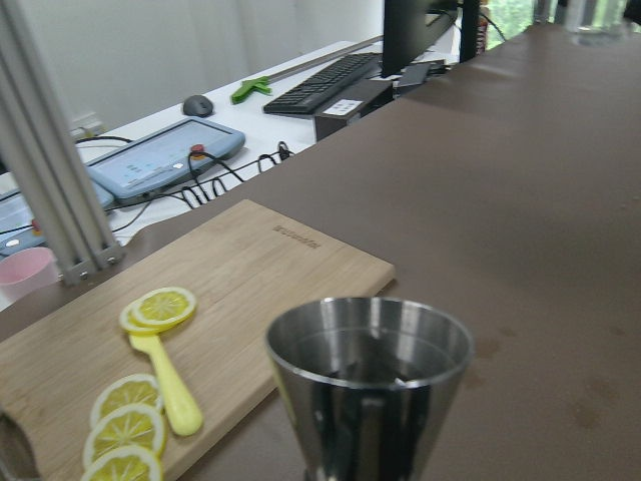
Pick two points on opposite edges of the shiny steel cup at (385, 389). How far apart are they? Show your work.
Actual size ≈ 3.8 cm
Edges: (278, 389), (456, 389)
Size in pixels = 456 - 278 = 178 px
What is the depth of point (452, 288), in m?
0.459
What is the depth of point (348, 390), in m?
0.089
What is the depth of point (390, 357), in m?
0.129
